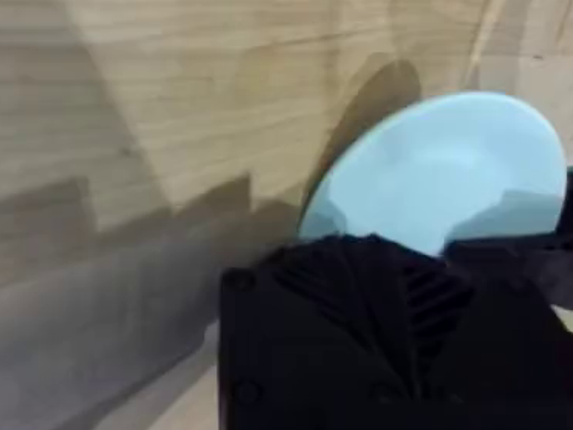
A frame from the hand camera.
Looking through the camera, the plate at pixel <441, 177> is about 198 mm away.
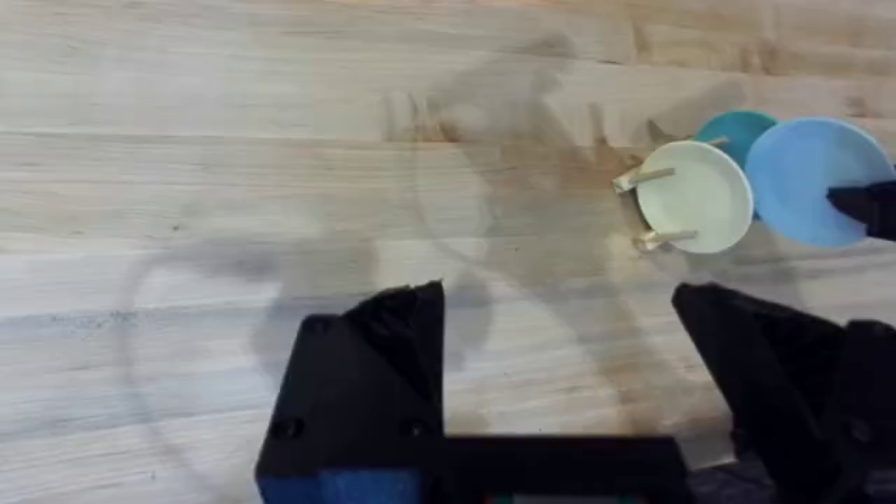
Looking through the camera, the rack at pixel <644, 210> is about 539 mm away.
